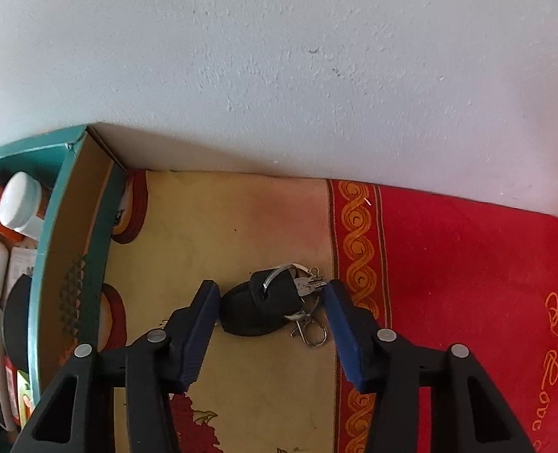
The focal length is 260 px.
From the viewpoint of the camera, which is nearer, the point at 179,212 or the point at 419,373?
the point at 419,373

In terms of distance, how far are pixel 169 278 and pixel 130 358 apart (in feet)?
0.227

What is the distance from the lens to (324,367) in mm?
113

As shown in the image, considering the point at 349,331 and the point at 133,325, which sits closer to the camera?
the point at 349,331

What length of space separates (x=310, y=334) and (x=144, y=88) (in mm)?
141

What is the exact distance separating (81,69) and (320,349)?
6.83 inches

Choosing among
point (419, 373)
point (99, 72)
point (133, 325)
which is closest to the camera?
point (419, 373)

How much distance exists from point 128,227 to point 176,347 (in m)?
0.097

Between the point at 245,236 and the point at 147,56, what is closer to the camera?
the point at 147,56

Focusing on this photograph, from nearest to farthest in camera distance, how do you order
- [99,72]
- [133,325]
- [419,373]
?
[419,373] → [99,72] → [133,325]

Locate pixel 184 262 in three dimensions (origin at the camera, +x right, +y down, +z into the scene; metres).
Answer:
(-0.050, 0.019, 0.131)

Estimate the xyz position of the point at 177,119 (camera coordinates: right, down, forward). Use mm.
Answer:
(-51, -54, 117)

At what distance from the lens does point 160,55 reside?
8.1 cm

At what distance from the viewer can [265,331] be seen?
11.6 centimetres

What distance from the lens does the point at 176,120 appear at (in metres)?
0.117

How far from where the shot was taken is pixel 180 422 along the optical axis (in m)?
0.102

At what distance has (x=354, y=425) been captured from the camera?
0.101 m

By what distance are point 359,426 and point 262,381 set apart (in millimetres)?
58

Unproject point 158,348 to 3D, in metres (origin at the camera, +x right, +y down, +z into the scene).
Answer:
(-0.037, 0.038, 0.068)

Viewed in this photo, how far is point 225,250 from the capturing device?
132mm

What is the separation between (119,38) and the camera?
6.7 cm

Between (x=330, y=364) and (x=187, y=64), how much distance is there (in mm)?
152

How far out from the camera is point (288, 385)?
4.35 inches
